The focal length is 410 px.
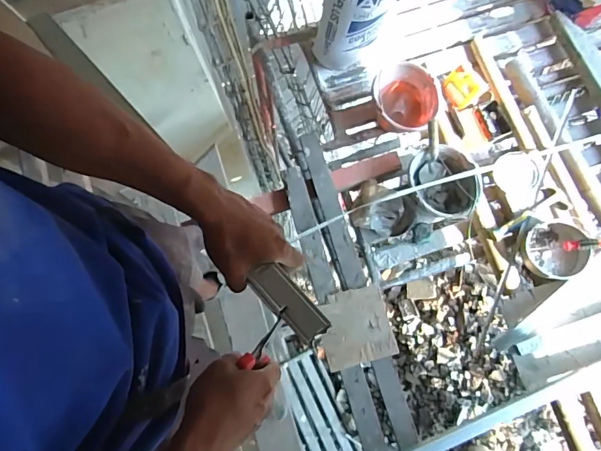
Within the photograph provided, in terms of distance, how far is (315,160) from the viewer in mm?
1450

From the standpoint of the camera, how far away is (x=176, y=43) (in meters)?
1.224

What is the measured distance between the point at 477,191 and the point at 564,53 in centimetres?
76.7

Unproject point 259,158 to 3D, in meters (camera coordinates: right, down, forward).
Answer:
(-0.273, -0.453, 2.753)

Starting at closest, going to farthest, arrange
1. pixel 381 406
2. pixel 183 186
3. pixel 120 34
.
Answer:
pixel 183 186 < pixel 120 34 < pixel 381 406

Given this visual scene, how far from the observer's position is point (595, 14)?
155.6 centimetres

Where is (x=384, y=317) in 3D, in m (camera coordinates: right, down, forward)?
(0.269, 0.295, 1.320)

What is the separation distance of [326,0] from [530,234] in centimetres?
99.8

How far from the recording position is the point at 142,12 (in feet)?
3.548

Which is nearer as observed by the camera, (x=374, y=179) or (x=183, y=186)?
(x=183, y=186)

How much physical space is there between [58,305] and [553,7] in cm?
203.7

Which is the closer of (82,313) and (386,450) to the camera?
(82,313)

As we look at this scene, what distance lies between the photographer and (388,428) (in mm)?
1264

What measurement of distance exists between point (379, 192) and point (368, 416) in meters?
0.747

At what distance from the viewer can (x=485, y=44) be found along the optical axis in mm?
1675

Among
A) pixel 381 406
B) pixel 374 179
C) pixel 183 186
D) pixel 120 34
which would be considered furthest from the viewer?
pixel 374 179

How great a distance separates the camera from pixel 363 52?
64.85 inches

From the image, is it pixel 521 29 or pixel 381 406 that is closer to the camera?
pixel 381 406

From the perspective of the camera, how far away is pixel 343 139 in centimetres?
157.5

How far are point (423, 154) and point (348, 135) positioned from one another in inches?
12.72

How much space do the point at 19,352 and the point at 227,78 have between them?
171.6cm

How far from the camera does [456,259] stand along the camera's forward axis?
4.884 ft

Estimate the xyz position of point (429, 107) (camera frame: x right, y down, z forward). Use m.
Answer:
(0.464, -0.427, 1.479)
